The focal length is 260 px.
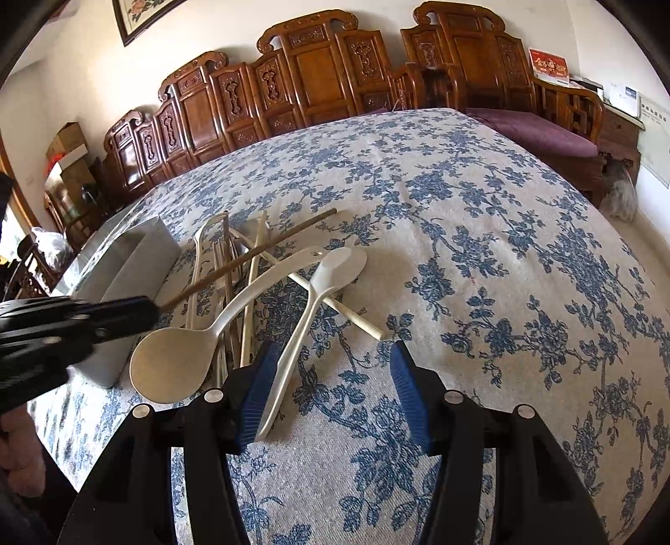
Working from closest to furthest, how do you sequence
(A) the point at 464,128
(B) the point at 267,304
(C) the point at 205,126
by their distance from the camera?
(B) the point at 267,304
(A) the point at 464,128
(C) the point at 205,126

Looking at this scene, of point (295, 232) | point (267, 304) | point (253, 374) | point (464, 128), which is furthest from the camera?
point (464, 128)

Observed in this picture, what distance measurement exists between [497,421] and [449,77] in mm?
852

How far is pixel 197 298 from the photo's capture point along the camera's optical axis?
0.688 ft

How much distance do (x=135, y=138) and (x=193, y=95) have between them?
0.569m

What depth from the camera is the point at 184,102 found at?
1032 millimetres

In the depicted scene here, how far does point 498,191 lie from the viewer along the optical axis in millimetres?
213

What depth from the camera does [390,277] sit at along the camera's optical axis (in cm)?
17.2

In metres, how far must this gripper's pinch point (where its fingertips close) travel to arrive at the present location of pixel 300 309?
0.053

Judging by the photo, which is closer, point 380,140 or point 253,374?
point 253,374

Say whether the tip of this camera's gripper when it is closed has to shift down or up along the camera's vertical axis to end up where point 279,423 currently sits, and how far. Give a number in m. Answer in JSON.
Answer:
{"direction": "down", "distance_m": 0.038}

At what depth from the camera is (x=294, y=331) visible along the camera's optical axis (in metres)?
0.148

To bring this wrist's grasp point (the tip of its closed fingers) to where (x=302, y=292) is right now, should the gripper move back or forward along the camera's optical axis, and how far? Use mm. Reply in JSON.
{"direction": "forward", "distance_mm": 54}

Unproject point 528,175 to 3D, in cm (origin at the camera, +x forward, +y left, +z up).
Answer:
(22.4, -23.4, 13.0)

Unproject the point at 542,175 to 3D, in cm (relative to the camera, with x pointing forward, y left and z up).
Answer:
(22.0, -25.8, 13.4)

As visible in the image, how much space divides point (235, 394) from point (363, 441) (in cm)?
6.6

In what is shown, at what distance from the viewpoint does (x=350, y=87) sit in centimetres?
97.1

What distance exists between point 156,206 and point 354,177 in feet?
1.644

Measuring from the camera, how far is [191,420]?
0.062 metres

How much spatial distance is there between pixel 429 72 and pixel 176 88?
137.3 cm

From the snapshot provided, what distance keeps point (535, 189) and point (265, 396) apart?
30.8 cm

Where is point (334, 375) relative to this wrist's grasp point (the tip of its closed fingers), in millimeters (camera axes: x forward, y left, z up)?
(4, 1, -13)

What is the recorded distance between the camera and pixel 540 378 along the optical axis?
0.315 feet

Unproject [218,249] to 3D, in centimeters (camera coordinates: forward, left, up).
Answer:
(25.8, 12.5, 3.7)

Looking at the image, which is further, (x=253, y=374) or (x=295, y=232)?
(x=295, y=232)

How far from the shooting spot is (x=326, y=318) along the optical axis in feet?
0.530

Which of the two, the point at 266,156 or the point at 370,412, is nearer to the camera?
the point at 370,412
